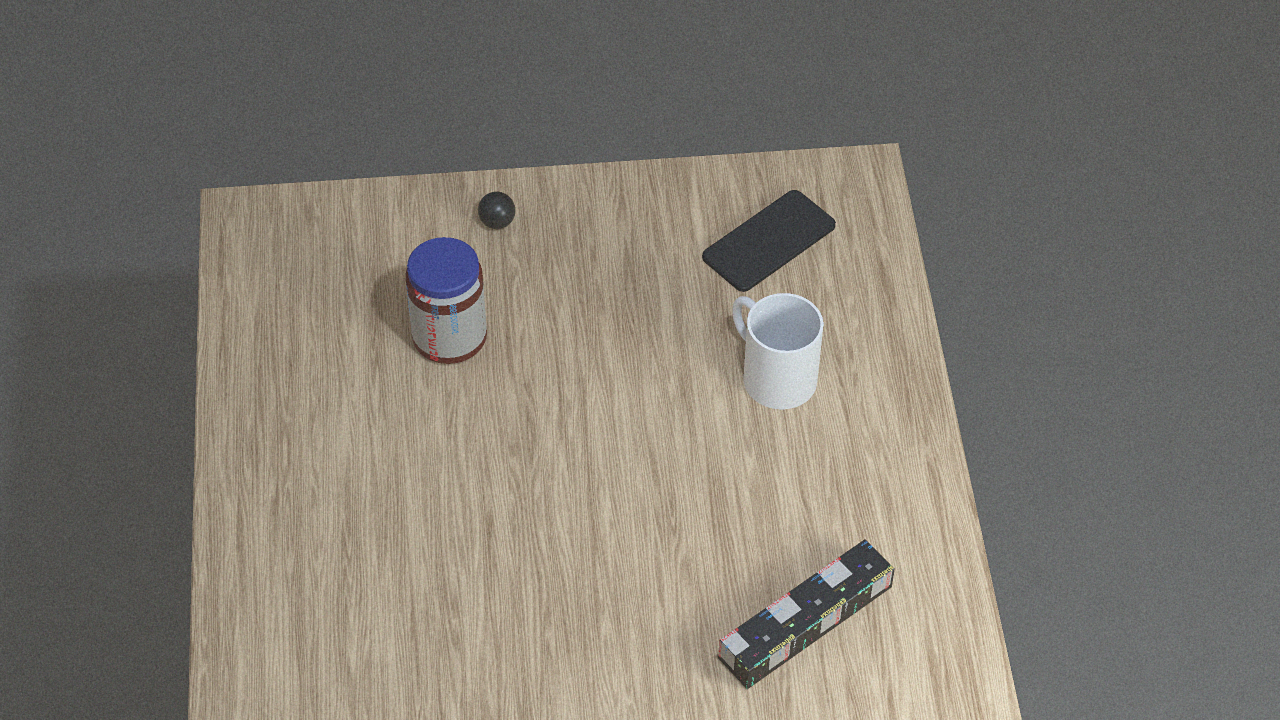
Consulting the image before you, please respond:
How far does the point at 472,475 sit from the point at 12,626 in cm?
97.3

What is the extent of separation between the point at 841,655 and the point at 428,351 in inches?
22.15

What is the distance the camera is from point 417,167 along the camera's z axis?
12.055ft

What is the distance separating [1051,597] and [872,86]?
964 millimetres

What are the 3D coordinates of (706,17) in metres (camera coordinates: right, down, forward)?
(0.108, -0.557, 3.875)

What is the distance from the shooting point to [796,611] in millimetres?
2360

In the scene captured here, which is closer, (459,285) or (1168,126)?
(459,285)

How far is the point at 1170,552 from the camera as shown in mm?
3257

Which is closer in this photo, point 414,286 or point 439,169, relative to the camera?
point 414,286

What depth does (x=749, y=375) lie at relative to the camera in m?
2.543

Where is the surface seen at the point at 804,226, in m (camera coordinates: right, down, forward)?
(0.186, -0.151, 2.701)

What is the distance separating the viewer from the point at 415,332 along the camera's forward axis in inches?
101.08

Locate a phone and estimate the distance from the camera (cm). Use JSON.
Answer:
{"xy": [768, 240], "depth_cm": 268.8}

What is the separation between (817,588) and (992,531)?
3.119ft

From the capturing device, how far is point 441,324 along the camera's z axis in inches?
99.52

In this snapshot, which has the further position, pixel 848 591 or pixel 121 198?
pixel 121 198

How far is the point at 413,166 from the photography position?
3.676 m

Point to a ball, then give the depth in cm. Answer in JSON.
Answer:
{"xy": [496, 210], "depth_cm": 267.4}

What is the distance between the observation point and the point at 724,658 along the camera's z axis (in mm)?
2355
